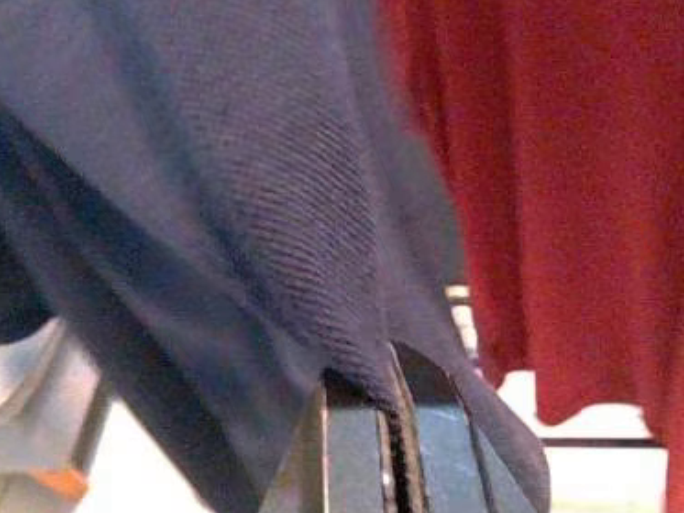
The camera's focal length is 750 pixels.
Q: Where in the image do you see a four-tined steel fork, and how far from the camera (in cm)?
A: no four-tined steel fork in view
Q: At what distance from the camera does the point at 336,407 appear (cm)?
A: 8.1
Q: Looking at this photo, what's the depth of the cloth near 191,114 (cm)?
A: 9.4
